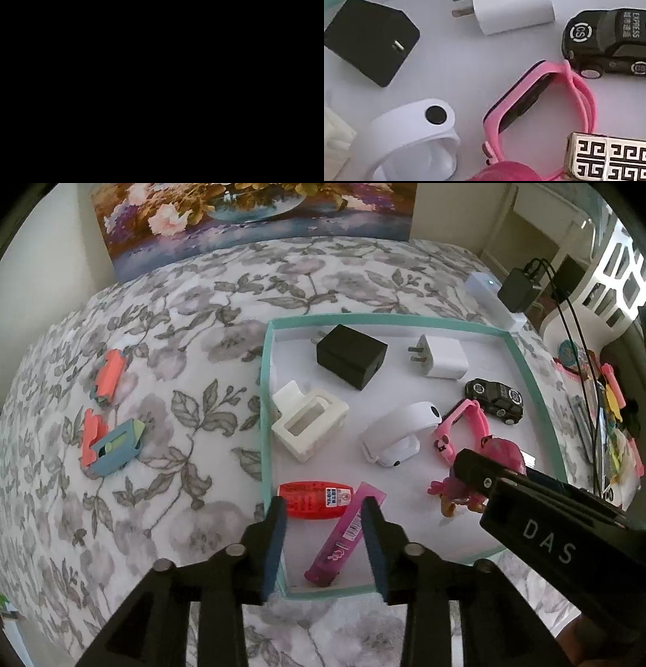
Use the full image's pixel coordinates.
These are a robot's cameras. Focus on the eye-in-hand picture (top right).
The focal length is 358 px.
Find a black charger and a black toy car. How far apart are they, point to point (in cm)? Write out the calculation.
Black charger: at (369, 40), depth ≈ 19.3 cm
Black toy car: at (633, 43), depth ≈ 15.7 cm
Offset in the image plane ≈ 13.7 cm
Depth offset = 19.3 - 15.7 = 3.6 cm
Straight-line distance = sqrt(offset in the image plane^2 + depth offset^2) = sqrt(13.7^2 + 3.6^2) = 14.2 cm
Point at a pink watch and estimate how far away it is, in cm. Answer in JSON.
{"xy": [532, 101], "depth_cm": 17.7}
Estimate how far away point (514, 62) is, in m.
0.198
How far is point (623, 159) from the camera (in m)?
0.142
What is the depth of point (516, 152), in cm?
18.1
